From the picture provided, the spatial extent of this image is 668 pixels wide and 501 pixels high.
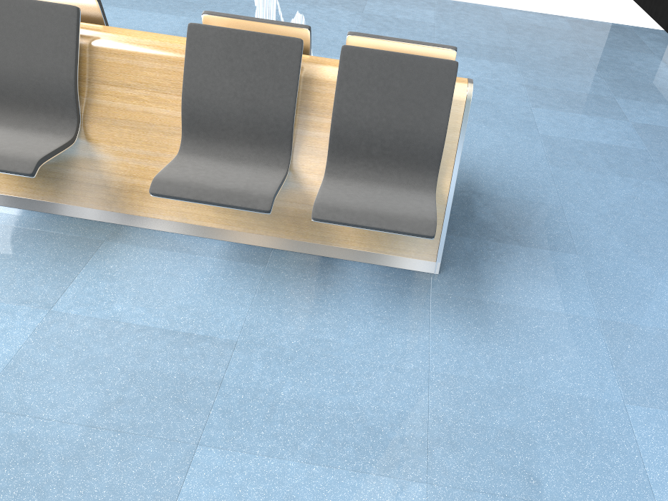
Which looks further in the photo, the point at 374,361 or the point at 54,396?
the point at 374,361

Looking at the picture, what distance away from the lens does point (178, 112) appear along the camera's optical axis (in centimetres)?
284

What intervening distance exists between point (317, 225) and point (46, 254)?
1.18m

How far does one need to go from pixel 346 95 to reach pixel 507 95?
8.65 feet

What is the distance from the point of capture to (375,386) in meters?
2.31

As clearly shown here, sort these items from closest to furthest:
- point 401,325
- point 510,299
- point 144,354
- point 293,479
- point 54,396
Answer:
point 293,479
point 54,396
point 144,354
point 401,325
point 510,299

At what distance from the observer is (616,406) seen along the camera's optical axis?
7.65 feet

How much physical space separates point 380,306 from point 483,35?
4.44m

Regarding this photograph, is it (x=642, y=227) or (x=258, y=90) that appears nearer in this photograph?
(x=258, y=90)

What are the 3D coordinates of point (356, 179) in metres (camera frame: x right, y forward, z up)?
(0.10, 2.77, 0.31)

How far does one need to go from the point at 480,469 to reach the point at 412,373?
0.45 m

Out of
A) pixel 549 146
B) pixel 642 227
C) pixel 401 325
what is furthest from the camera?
pixel 549 146

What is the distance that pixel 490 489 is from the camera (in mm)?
1990

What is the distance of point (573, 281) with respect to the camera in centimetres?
296

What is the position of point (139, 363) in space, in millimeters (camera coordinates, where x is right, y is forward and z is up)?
(-700, 2294, -405)

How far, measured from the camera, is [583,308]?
2798mm

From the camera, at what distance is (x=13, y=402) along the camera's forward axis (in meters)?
2.10

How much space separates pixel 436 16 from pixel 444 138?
4.46 m

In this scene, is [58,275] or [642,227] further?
[642,227]

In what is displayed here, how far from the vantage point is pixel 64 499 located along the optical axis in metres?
1.84

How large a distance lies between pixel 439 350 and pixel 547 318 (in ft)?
1.83

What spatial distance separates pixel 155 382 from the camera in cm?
223

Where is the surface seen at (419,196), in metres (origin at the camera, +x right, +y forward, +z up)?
(0.37, 2.70, 0.23)
